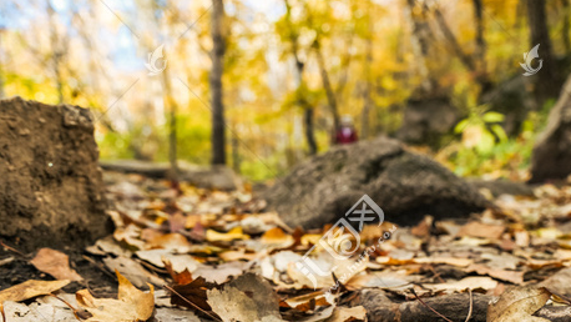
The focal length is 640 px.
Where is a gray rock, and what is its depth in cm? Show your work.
Pixel: (374, 180)
Edges: (267, 190), (474, 187)
Apparent size = sqrt((474 - 267)**2 + (190 - 187)**2) = 207 px
True size ~ 40.0 cm
Depth = focal length * true size / apparent size = 640 * 40.0 / 207 = 123.7 cm
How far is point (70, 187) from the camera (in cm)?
83.2
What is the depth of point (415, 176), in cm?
121.2
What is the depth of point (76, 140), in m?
0.853
